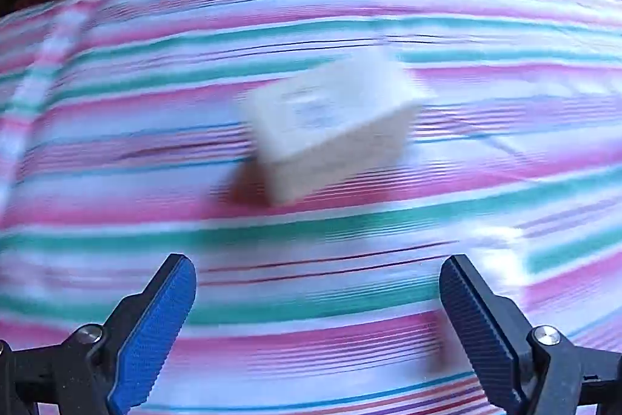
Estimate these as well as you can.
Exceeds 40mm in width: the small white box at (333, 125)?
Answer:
Yes.
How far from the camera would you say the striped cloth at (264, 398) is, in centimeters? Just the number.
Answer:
16.0
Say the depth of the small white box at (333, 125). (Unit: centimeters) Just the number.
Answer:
19.4
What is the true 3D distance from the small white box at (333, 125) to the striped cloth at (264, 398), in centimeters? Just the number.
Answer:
14.9
